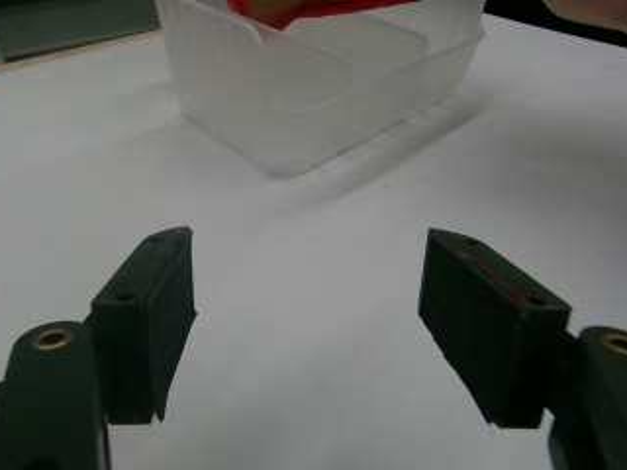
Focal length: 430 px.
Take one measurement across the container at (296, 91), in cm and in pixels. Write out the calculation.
True size ≈ 22.3 cm
Opposite edges: (177, 88), (455, 88)
Size in pixels = 455 - 177 = 278 px
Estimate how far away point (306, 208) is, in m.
0.254
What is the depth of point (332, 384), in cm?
17.4
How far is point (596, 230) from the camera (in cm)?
24.6
